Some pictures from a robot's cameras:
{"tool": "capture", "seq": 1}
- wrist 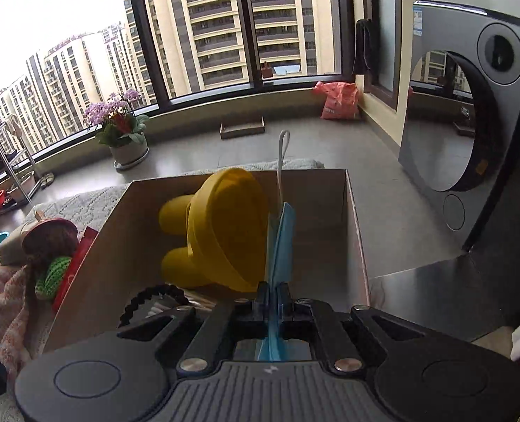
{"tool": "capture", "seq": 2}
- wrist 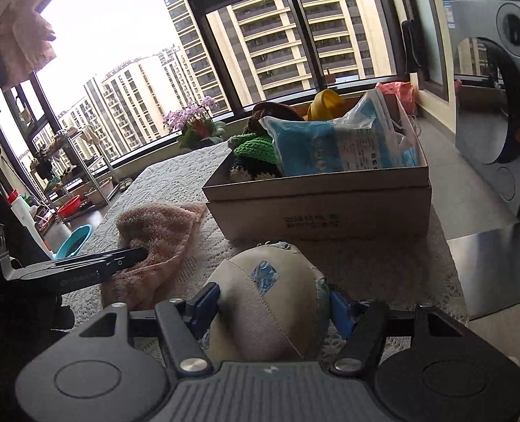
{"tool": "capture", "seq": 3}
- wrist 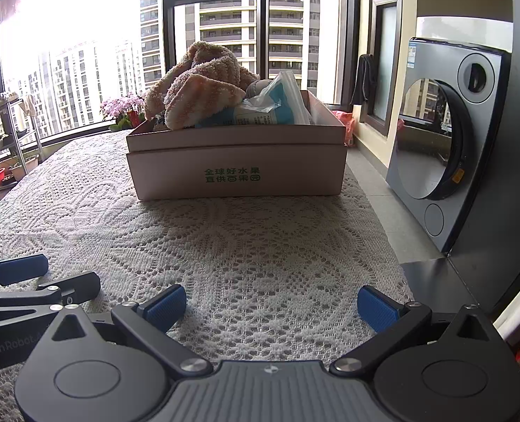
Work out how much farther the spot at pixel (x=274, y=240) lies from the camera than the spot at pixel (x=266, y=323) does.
57 mm

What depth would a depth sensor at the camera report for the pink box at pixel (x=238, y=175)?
230 mm

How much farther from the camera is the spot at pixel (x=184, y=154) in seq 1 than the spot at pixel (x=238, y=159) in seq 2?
1296 mm

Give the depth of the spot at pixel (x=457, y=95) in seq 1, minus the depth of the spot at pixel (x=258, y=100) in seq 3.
335 mm

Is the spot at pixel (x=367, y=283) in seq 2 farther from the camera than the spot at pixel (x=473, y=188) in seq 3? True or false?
False

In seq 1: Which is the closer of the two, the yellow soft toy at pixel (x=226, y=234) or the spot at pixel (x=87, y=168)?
The yellow soft toy at pixel (x=226, y=234)

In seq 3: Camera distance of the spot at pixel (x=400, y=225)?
1051 mm

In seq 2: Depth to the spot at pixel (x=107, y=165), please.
2318 mm

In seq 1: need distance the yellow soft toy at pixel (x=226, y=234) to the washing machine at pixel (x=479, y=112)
744 mm

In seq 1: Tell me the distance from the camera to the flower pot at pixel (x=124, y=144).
1466 mm

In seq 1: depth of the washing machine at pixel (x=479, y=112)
482 mm

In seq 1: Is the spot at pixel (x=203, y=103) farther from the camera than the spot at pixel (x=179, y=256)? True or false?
True

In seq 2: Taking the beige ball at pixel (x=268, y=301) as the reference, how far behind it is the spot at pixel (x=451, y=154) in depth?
983 mm

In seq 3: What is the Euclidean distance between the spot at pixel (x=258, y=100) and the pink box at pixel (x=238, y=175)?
69 mm

